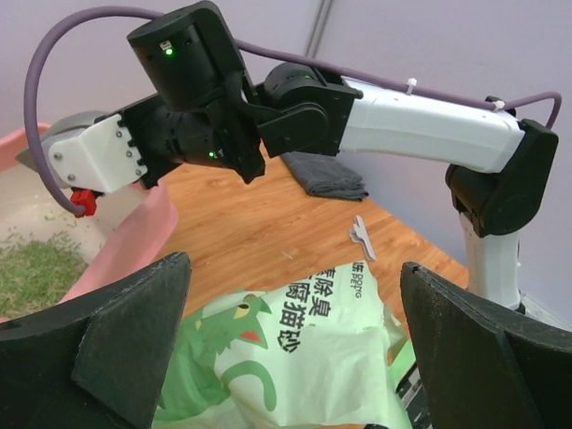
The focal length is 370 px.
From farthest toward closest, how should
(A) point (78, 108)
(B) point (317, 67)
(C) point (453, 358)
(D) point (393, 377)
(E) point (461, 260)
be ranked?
(E) point (461, 260) → (A) point (78, 108) → (D) point (393, 377) → (B) point (317, 67) → (C) point (453, 358)

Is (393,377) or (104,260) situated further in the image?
(104,260)

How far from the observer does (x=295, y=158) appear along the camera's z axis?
100.3cm

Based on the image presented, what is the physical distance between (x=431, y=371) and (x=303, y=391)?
0.259 m

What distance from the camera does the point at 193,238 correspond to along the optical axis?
2.205ft

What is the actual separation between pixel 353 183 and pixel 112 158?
73.8 cm

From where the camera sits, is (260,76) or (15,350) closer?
(15,350)

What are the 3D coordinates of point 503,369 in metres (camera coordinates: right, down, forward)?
(0.045, 0.032, 0.073)

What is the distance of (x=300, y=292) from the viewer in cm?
42.4

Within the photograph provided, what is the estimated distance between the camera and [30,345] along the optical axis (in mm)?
63

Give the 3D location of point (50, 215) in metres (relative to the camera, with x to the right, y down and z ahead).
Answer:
(-0.393, 0.002, 0.615)

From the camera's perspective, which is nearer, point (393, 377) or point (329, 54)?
point (393, 377)

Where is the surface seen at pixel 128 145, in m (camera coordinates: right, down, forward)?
(-0.148, -0.065, 0.347)

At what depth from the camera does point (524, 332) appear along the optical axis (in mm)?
76

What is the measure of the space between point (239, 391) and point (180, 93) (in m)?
0.277

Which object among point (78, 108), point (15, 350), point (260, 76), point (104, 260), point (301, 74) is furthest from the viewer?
point (260, 76)

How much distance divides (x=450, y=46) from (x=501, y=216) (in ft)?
1.929

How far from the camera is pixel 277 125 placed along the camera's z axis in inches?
11.12

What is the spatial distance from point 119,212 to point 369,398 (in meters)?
0.516

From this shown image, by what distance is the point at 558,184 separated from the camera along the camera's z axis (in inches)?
28.91

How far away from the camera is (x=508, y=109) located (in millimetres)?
377

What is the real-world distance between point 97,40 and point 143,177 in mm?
450

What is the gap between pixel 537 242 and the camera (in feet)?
2.584
